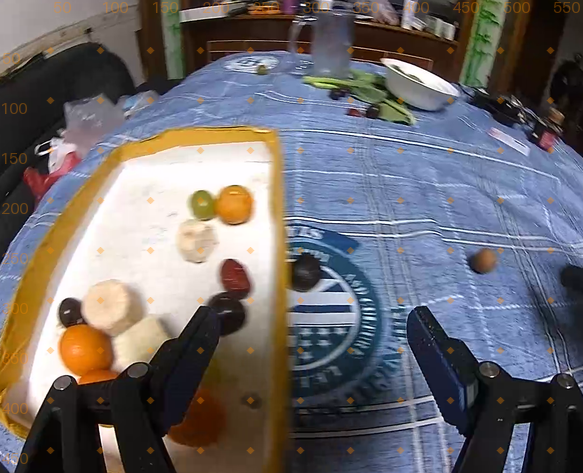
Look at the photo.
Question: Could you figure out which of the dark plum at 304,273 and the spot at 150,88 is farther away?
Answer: the spot at 150,88

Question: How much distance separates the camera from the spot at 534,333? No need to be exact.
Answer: approx. 165 millimeters

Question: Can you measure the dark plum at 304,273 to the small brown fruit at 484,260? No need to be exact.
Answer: approx. 149 millimeters

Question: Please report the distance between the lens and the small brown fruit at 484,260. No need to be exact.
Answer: approx. 201 millimeters

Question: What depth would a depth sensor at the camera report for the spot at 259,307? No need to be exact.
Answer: approx. 190 millimeters

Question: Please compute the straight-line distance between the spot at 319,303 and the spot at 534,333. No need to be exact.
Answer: approx. 182 millimeters

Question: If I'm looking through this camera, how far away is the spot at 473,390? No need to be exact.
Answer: approx. 60 millimeters

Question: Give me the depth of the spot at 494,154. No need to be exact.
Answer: approx. 346 millimeters

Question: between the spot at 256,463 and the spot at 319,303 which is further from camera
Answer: the spot at 319,303

